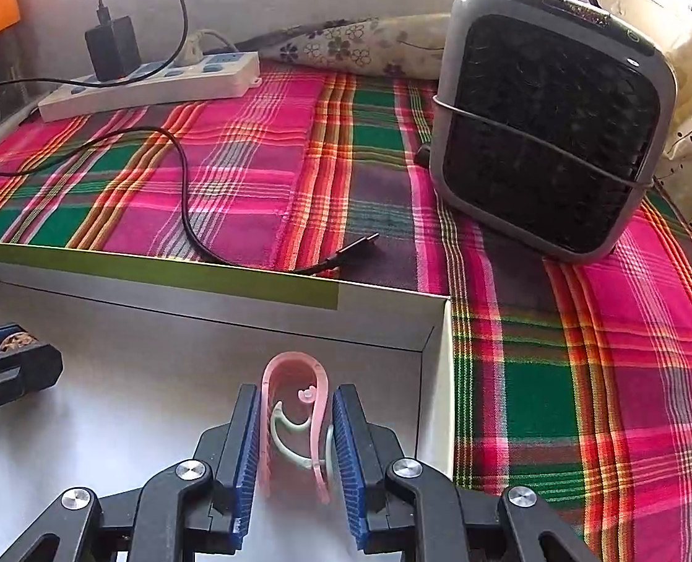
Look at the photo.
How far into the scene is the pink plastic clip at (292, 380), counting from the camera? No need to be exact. about 130 millimetres
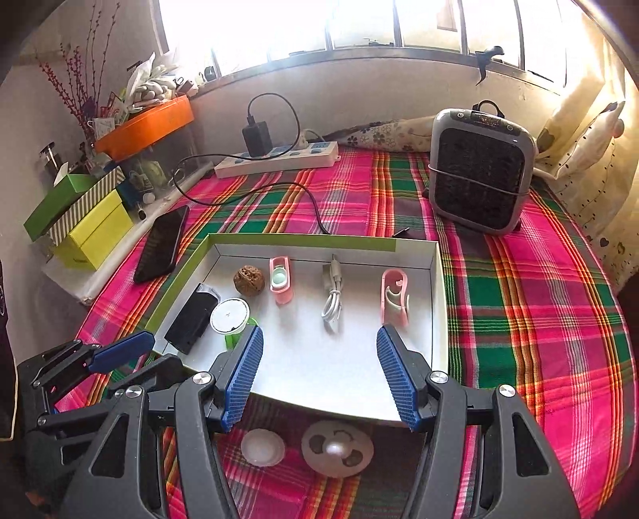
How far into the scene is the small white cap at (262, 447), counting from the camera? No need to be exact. about 122 millimetres
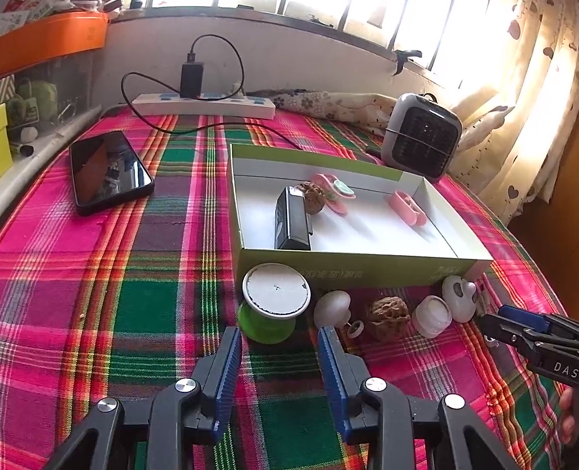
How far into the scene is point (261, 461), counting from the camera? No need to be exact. about 87 millimetres
